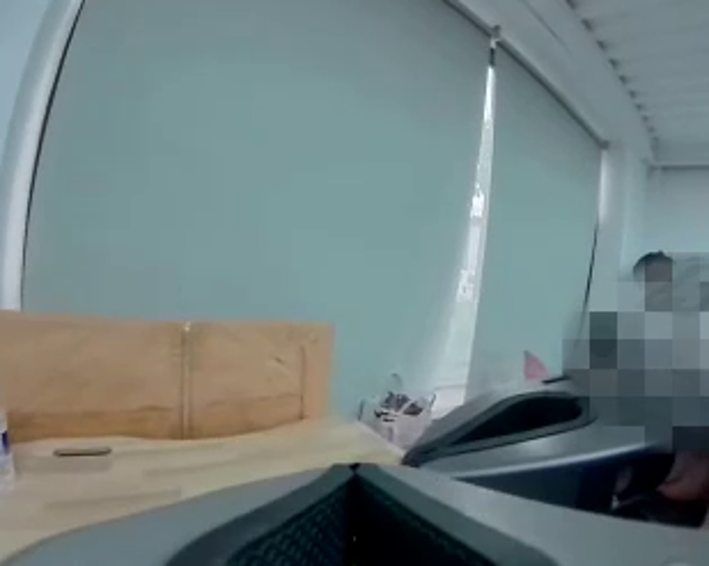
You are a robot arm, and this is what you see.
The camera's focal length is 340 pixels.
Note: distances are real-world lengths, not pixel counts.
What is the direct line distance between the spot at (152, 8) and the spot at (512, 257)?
6.9 ft.
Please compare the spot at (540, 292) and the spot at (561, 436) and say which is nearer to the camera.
The spot at (561, 436).
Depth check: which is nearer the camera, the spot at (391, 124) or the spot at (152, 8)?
The spot at (152, 8).
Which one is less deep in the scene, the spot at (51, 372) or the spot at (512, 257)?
The spot at (51, 372).
